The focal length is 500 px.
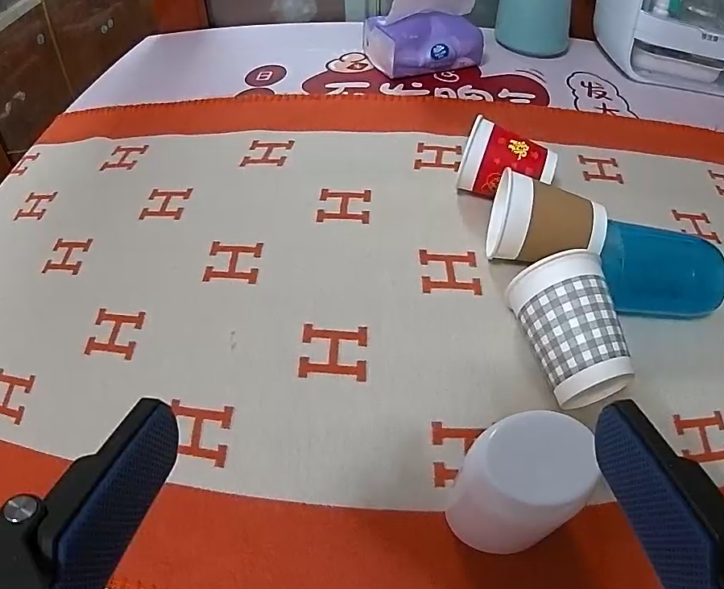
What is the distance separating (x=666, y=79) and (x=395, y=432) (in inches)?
25.35

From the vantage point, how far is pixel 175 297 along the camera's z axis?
369 mm

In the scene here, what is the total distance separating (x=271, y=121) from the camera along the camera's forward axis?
1.710 feet

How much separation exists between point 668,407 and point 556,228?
154 millimetres

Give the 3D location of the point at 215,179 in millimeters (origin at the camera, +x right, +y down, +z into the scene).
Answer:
(-144, -111, 461)

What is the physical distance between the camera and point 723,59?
512mm

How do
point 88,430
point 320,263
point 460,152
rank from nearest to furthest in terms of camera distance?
1. point 88,430
2. point 320,263
3. point 460,152

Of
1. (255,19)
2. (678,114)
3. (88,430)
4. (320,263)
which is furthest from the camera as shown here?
(255,19)

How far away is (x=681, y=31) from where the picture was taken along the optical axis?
49.4cm

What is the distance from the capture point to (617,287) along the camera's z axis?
0.319 metres

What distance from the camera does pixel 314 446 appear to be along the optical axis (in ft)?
0.966

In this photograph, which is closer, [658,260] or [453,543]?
[453,543]

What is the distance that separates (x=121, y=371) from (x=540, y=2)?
0.659 m

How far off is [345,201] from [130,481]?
0.366 meters

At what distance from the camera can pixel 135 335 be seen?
34.8 centimetres

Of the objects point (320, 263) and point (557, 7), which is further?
point (557, 7)

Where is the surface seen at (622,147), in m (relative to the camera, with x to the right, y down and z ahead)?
(0.292, -0.161, 0.482)

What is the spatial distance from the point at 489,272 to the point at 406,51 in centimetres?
33.0

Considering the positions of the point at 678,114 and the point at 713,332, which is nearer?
the point at 713,332

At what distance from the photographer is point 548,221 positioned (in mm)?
337

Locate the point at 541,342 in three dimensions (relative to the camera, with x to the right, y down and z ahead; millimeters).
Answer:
(110, 31, 292)

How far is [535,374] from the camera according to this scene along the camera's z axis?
32.0 cm

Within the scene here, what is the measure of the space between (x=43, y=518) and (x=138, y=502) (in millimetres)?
25
